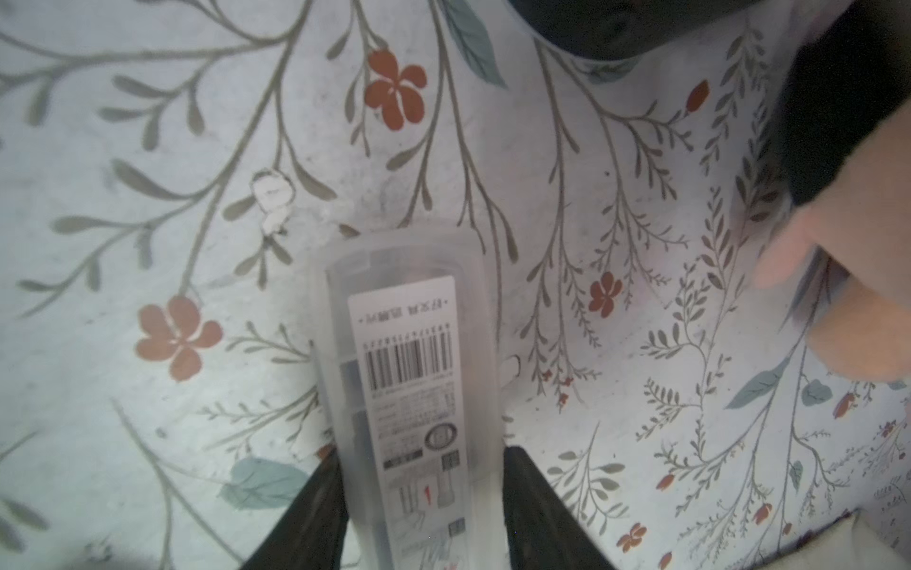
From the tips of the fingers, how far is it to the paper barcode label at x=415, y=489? 14 millimeters
